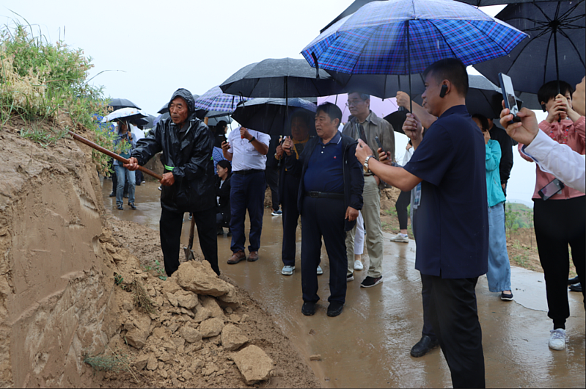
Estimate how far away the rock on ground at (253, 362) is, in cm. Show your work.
Opposite edges: (246, 346), (265, 380)
Real span ≈ 27.1 cm
Span in the image = √((265 - 246)² + (380 - 346)²) = 39 px
Focal length ≈ 400 px
Depth = focal length · real span / span in the image = 400 · 27.1 / 39 = 277.9 cm
